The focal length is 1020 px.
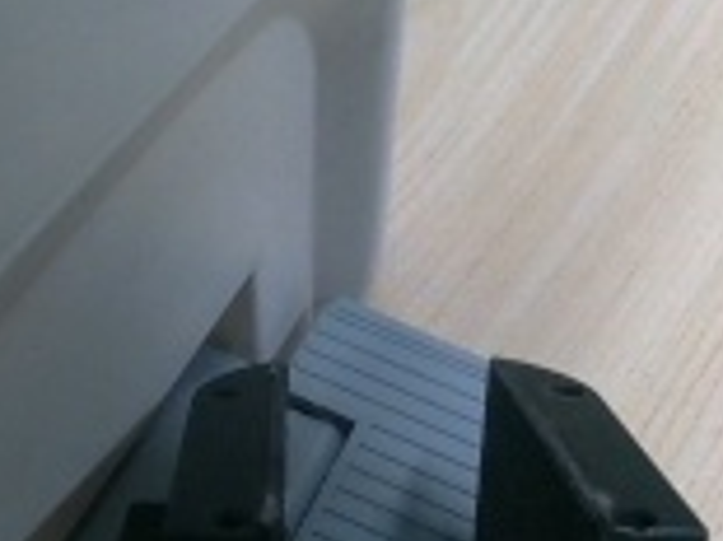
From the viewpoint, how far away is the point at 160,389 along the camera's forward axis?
9.2 cm

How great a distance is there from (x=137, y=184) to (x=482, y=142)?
111mm

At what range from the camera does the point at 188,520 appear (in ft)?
0.23

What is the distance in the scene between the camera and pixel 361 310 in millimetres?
117

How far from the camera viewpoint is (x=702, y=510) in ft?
0.42

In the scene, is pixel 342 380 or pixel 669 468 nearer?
pixel 342 380

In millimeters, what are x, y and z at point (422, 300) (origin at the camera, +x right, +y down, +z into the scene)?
(9, 5, 153)

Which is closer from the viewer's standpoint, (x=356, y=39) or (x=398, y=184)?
(x=356, y=39)

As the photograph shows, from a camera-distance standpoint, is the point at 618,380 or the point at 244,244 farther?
the point at 618,380

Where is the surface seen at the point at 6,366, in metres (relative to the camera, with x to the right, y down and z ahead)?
(-0.025, 0.007, 0.070)

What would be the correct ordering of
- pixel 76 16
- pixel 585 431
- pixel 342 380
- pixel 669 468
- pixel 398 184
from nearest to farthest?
pixel 76 16 → pixel 585 431 → pixel 342 380 → pixel 669 468 → pixel 398 184

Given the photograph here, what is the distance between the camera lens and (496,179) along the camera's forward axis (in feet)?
0.56

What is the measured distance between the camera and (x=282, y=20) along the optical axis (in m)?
0.08

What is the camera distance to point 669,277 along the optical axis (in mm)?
155

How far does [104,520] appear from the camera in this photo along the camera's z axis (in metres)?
0.09

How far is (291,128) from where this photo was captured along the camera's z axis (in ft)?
0.29

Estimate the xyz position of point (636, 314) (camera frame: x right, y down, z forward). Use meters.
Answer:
(0.040, 0.007, 0.151)

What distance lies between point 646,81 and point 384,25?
0.332 feet

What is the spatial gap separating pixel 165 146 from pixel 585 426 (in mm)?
41

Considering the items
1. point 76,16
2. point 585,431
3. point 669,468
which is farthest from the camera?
point 669,468

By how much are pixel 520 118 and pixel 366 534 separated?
10.2 centimetres

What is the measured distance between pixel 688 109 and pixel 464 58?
0.04m
